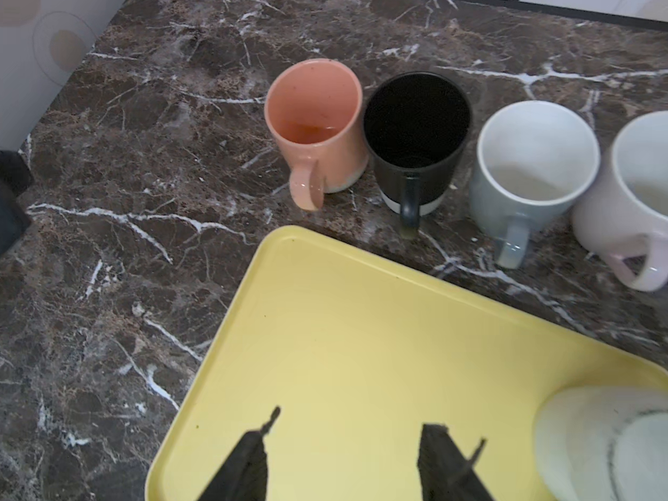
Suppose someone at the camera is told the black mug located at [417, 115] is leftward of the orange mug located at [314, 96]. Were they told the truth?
no
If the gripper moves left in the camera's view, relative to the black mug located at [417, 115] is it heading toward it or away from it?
away from it
